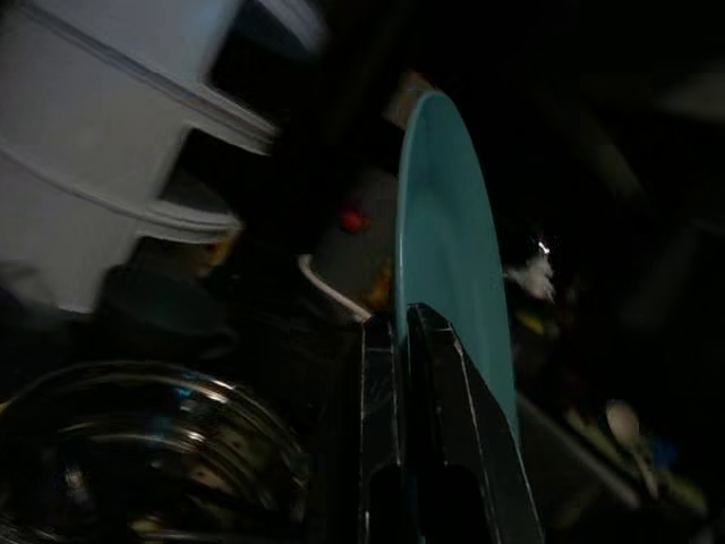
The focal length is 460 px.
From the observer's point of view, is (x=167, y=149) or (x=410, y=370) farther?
(x=167, y=149)

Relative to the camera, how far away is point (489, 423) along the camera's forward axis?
0.07 m

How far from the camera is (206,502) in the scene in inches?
13.07

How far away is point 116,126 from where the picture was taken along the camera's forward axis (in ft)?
1.16

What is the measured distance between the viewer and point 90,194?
1.165 feet

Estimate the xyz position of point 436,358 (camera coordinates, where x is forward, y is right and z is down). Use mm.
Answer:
(82, 13, 16)

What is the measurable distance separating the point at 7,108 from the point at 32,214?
0.249ft

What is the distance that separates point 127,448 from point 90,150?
0.734 ft

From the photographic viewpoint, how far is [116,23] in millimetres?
336

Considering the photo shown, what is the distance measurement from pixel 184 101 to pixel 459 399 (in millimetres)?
386

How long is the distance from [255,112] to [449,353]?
16.76 inches

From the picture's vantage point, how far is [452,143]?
20.3 cm

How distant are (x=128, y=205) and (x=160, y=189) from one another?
43mm

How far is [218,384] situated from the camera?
388mm

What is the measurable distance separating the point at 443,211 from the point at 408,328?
134 mm

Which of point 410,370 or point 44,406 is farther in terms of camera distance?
point 44,406

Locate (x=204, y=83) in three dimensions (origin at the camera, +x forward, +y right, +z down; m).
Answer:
(0.393, -0.139, -0.159)

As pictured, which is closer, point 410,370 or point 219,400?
point 410,370

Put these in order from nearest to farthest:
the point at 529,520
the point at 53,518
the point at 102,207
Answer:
the point at 529,520 → the point at 53,518 → the point at 102,207

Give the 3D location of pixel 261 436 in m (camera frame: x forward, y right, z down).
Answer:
(0.393, -0.090, 0.145)

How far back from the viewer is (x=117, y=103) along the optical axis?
34.9 centimetres

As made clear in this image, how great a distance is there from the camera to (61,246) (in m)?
0.36

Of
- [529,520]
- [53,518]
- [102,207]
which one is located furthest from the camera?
[102,207]
